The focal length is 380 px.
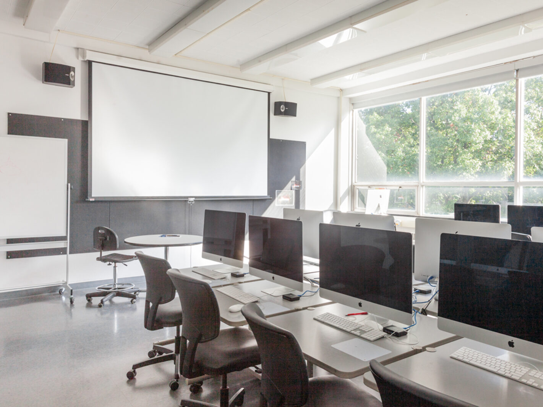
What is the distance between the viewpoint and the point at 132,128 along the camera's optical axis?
526cm

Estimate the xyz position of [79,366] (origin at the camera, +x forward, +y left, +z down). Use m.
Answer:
(2.89, 1.46, 1.24)

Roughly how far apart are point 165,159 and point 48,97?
5.32 feet

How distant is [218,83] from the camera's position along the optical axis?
19.7 feet

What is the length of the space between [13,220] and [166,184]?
1.92 m

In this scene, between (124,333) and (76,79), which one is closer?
(124,333)

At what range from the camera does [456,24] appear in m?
4.43

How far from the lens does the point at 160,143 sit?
5502mm

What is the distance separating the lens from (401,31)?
466cm

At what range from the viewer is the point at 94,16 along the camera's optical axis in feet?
14.1

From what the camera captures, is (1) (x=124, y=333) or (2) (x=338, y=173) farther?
(2) (x=338, y=173)

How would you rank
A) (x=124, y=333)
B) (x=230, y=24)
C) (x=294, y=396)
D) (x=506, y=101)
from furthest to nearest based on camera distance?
(x=506, y=101) → (x=230, y=24) → (x=124, y=333) → (x=294, y=396)

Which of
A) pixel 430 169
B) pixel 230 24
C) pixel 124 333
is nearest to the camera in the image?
pixel 124 333

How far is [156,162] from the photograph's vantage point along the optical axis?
216 inches

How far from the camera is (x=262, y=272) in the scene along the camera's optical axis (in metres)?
2.64

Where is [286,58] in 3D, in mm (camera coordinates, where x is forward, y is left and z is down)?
(5445, -208, -2070)

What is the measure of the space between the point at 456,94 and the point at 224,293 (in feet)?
17.6

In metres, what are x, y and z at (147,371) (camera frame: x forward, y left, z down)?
(2.87, 0.94, 1.27)

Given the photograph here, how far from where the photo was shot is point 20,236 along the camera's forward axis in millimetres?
4387

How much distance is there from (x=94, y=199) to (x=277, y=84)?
143 inches

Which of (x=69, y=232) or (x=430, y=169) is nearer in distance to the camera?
(x=69, y=232)

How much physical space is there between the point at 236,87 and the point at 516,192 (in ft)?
14.7

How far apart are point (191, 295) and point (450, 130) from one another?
552 cm
